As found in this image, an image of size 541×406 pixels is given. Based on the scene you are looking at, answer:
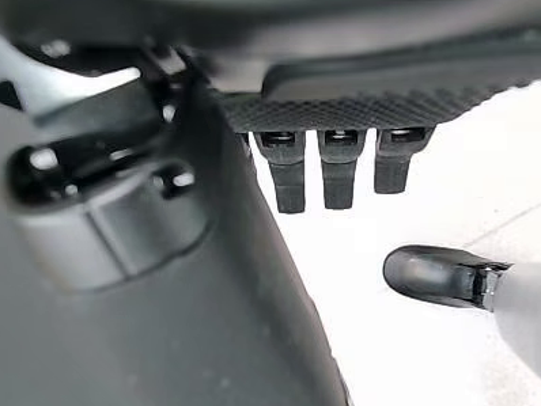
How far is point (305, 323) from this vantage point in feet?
0.251

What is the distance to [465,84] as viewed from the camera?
6.4cm

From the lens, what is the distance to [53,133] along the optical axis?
5.7 centimetres

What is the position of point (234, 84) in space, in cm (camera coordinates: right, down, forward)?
(-0.6, -1.8, 6.5)

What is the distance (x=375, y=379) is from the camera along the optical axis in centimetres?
47.5

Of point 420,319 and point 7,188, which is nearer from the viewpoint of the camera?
point 7,188

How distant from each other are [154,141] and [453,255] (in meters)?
0.464

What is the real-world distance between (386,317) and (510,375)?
0.497 ft

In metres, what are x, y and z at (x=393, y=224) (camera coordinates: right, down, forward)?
(0.148, 0.026, 0.492)

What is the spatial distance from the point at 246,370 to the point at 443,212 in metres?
0.459

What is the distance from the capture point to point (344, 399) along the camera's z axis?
90 millimetres

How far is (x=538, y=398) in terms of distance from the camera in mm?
429

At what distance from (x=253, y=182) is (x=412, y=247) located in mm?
445

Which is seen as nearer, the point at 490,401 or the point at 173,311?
the point at 173,311

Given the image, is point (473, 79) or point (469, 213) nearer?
point (473, 79)

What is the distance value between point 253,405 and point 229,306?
0.023 meters

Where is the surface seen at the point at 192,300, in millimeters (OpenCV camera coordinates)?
(-12, 15, 61)

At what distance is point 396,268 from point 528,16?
44.9 cm

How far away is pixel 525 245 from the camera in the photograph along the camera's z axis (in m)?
0.451

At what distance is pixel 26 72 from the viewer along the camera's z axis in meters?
0.055

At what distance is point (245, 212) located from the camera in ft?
0.216
